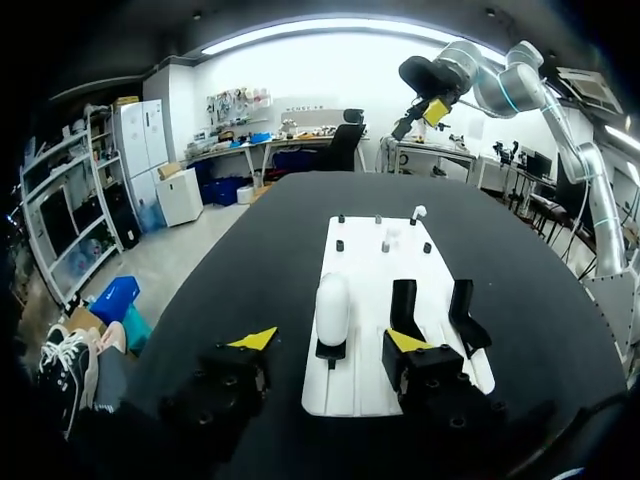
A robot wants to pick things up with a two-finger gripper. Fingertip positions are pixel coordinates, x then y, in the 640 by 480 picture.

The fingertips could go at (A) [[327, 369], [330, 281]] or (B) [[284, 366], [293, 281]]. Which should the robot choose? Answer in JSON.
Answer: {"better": "A", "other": "misses"}

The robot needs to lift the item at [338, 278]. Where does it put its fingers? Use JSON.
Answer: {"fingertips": [[303, 322], [362, 324]]}

